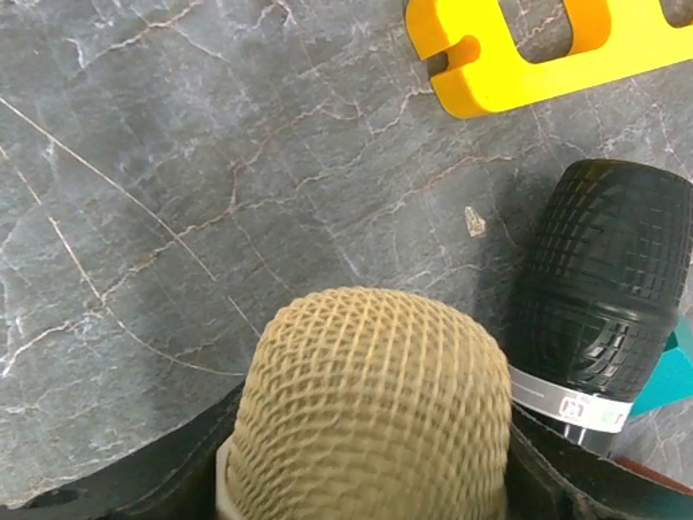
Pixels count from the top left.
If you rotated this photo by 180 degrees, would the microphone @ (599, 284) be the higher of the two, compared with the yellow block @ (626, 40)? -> Yes
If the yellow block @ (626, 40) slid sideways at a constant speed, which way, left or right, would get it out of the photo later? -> Left
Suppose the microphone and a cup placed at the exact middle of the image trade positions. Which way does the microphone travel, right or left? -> Left
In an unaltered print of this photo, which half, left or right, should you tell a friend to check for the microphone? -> Right
